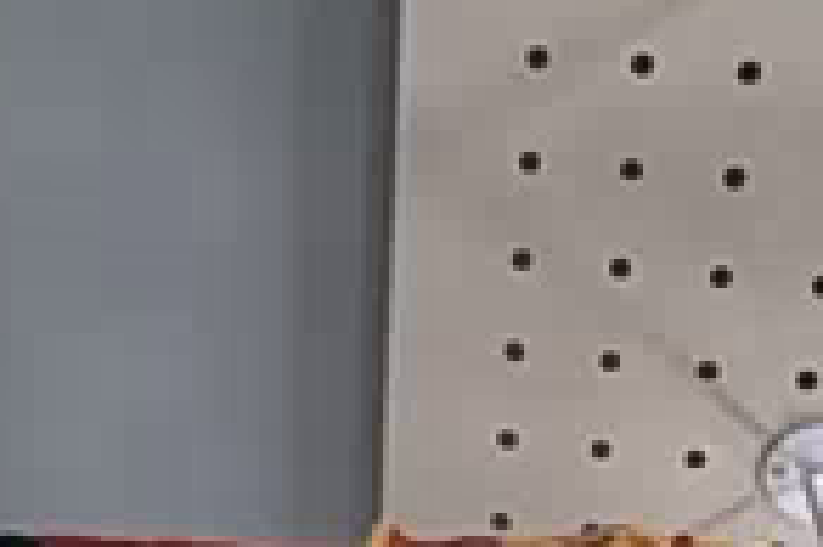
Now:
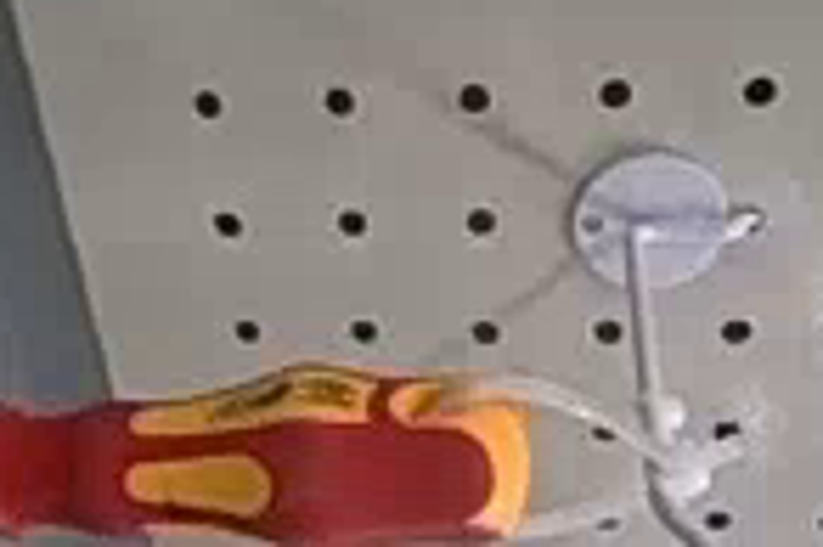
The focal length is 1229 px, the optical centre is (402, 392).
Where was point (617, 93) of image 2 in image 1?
[809, 379]
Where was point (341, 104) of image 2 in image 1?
[610, 363]
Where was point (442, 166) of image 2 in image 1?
[675, 415]
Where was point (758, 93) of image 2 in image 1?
out of view
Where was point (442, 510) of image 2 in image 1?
out of view
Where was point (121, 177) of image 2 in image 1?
[436, 395]
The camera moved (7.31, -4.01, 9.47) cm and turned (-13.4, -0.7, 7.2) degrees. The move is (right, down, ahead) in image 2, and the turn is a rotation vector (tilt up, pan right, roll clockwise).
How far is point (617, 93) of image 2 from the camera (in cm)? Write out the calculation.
In image 1: (809, 379)
Lens distortion: small
Without the rotation = (809, 379) rotated by (13.4, 0.7, -7.2) degrees = (817, 31)
Disparity in x = 817 − 617 = 200 px
Pixels from centre = 817 − 402 = 415 px
Depth = (focal length × move right − pixels from centre × move ahead) ÷ disparity = (1229 × 7.31 − 415 × 9.47) ÷ 200 = (8983.99 − 3930.05) ÷ 200 = 5053.94 ÷ 200 = 25.3 cm
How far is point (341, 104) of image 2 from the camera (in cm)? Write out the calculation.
In image 1: (610, 363)
Lens distortion: small
Without the rotation = (610, 363) rotated by (13.4, 0.7, -7.2) degrees = (609, 40)
Disparity in x = 609 − 341 = 268 px
Pixels from centre = 609 − 402 = 207 px
Depth = (focal length × move right − pixels from centre × move ahead) ÷ disparity = (1229 × 7.31 − 207 × 9.47) ÷ 268 = (8983.99 − 1960.29) ÷ 268 = 7023.7 ÷ 268 = 26.2 cm
